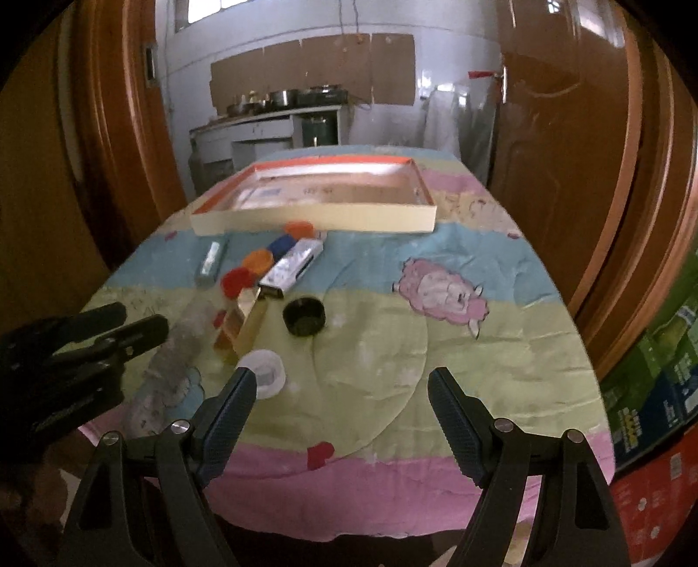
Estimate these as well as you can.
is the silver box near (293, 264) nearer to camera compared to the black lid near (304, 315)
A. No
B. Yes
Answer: A.
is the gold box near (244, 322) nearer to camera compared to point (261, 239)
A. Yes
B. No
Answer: A.
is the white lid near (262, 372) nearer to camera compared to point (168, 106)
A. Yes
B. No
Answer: A.
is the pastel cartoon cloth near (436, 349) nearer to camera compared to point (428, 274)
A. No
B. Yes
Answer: B.
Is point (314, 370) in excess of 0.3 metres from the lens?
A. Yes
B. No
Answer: B.
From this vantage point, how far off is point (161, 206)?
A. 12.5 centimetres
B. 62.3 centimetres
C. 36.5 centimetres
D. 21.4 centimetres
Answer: C.
